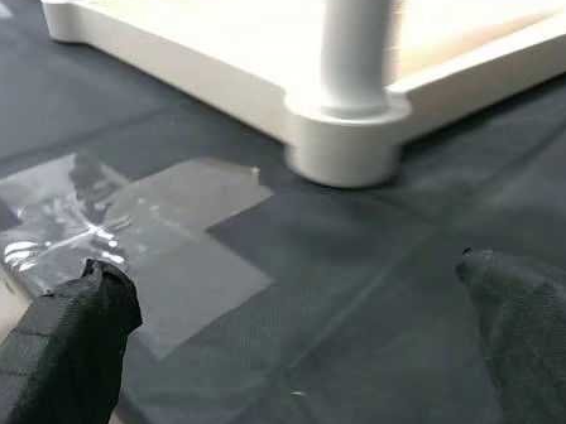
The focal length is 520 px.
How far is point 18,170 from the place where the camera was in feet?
0.88

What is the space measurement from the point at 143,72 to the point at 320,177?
20.9 centimetres

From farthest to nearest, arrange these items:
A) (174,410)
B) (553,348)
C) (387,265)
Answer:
(387,265) > (174,410) > (553,348)

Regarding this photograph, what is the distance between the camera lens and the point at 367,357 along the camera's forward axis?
16.9 centimetres

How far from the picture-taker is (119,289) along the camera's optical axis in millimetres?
94

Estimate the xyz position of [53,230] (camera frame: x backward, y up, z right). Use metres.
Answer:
(-0.224, -0.008, -0.102)

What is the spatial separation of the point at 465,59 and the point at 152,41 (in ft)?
0.71

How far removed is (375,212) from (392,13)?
0.09 metres

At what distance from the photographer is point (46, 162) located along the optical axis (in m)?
0.28

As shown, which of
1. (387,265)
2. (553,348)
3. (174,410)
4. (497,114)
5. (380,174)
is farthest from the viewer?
(497,114)

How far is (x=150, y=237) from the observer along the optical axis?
22.0 centimetres

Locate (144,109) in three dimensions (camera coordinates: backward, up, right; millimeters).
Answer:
(-339, 68, -92)

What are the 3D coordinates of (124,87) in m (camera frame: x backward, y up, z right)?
(-0.371, 0.091, -0.115)

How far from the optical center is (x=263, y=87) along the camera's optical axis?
0.993 ft

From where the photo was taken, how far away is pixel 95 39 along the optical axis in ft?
1.44

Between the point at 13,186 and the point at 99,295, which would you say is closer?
the point at 99,295

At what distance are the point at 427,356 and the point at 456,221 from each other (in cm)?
8.7

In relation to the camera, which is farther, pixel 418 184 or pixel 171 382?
pixel 418 184

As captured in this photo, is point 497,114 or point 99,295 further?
point 497,114

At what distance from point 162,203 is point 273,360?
4.26 inches

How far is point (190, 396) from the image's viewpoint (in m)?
0.15

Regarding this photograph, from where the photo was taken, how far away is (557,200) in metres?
0.25

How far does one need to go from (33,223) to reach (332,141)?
0.15 metres
